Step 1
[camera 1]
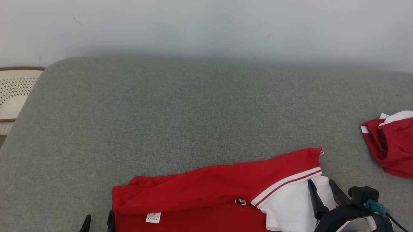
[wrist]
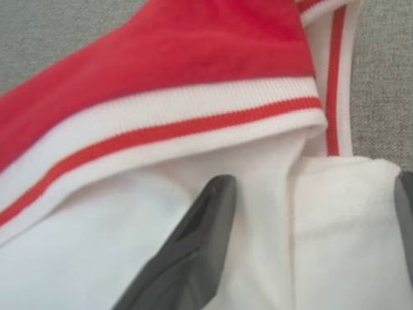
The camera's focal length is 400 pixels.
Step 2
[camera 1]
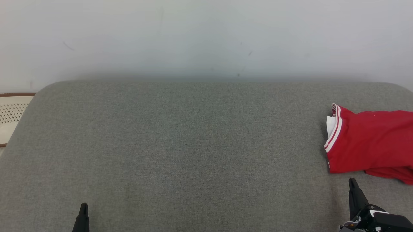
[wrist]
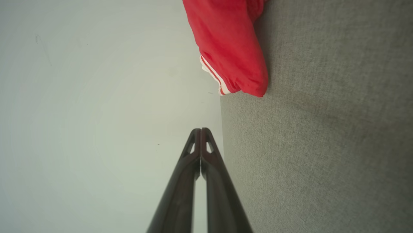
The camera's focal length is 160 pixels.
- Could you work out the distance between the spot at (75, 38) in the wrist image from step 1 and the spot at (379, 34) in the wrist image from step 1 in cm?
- 13.4 centimetres
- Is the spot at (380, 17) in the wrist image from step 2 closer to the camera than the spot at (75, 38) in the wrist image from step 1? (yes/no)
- yes
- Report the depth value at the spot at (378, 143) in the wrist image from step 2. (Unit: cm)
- 8.1 centimetres
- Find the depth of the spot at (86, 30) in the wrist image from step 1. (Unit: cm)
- 20.0 centimetres
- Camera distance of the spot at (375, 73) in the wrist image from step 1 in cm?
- 12.0 centimetres
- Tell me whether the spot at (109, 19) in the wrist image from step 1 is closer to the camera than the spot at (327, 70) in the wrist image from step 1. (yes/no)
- no
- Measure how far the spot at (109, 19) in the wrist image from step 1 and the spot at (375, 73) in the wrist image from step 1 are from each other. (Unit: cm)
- 12.9 centimetres
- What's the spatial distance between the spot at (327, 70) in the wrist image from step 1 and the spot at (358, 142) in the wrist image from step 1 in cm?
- 2.8 centimetres
